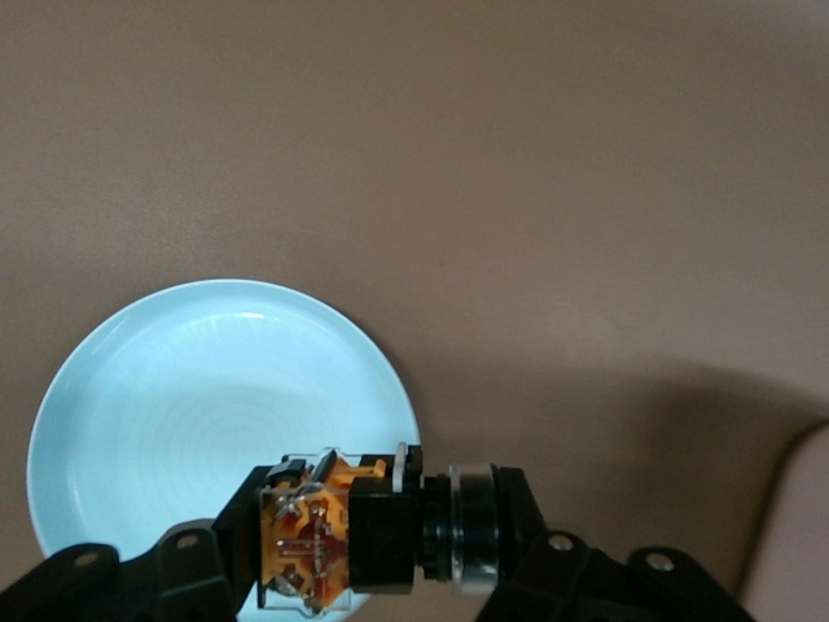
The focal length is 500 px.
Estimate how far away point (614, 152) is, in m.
0.286
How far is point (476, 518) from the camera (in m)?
0.131
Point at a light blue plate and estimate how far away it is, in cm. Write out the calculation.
Location: (211, 379)
Edge pixels: (29, 471), (366, 336)
Size in the image = √((366 − 29)² + (471 − 336)²) = 363 px
True size ≈ 17.0 cm
Distance = focal length × true size ÷ size in the image = 500 × 17.0 ÷ 363 = 23.4 cm
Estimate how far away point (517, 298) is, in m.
0.280
